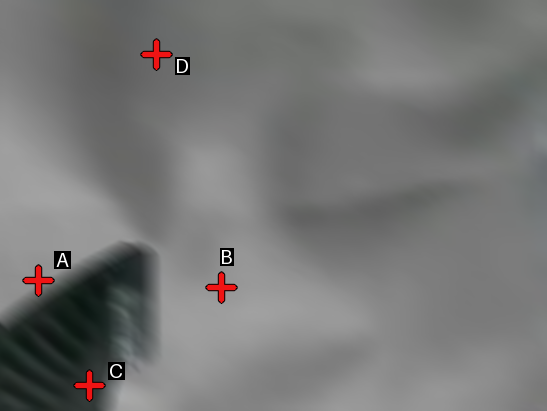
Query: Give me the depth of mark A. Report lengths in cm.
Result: 15.4 centimetres
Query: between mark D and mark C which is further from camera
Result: Mark D
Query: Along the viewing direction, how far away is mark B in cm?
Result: 16.5 centimetres
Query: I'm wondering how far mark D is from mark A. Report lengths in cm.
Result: 5.7 centimetres
